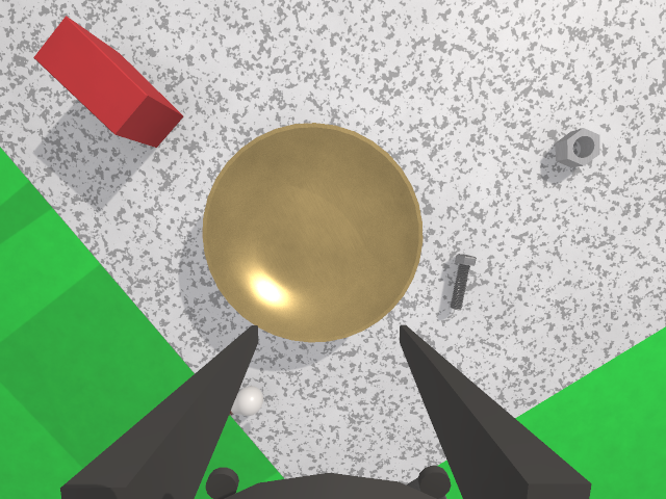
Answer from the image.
**Question:** gripper to the bowl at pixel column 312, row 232: go left or go right? Reply in plain English.
**Answer:** left

**Question:** Tell me whether the bolt is left or right of the end effector. Reply in plain English.
**Answer:** Right!

**Question:** Is point column 536, row 20 less than 7 inches from where the fingers end? Write 1 for yes and 0 for no.
**Answer:** 0

**Question:** Does the bulb appear on the left or right relative to the tool tip? Reply in plain English.
**Answer:** My answer: left.

**Question:** How much should the claw move across and up or down to aim at the block in inches? Round it. Reply in plain English.
**Answer:** Jog 6 inches to the left and 6 inches up.

**Question:** Ignoring left-right and up-down, how far ahead of the fingers along the gripper's axis is the bolt in inches? Round it. Reply in plain English.
**Answer:** About 4 inches, forward only.

**Question:** How far from the tips of my gripper is point column 188, row 124 in inches? Round it. Reply in plain English.
**Answer:** 8 inches away.

